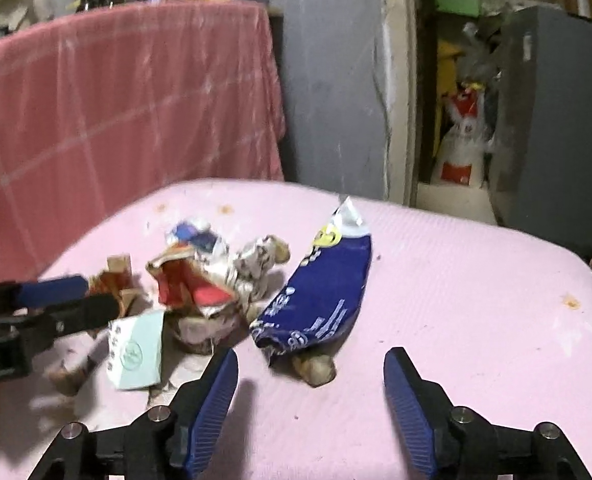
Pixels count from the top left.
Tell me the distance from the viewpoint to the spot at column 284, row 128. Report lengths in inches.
about 24.6in
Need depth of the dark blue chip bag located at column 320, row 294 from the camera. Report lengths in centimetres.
about 16.7cm
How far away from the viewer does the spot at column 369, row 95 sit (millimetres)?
about 563mm
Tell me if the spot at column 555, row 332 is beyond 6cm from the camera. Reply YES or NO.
YES
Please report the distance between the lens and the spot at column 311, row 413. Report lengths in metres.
about 0.115m
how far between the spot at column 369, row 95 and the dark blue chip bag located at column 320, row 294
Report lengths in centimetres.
about 52.5cm
